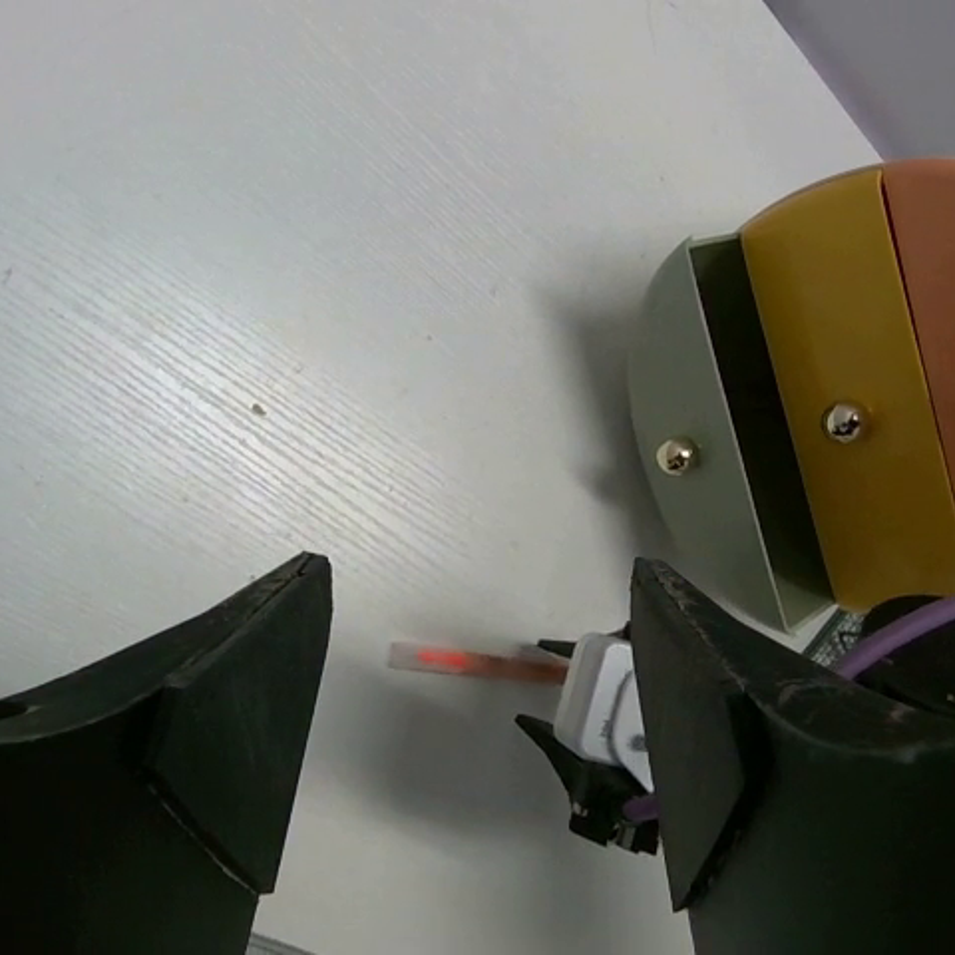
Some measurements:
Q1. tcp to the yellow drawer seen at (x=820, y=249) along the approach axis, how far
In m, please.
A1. Something like 0.251m.

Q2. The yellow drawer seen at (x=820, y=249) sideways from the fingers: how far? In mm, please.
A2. Best guess: 158mm to the right.

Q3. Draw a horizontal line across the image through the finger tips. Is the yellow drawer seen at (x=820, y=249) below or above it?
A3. The yellow drawer seen at (x=820, y=249) appears above the finger tips in the image.

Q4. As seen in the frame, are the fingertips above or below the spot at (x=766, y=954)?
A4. In the frame, the fingertips are above the spot at (x=766, y=954).

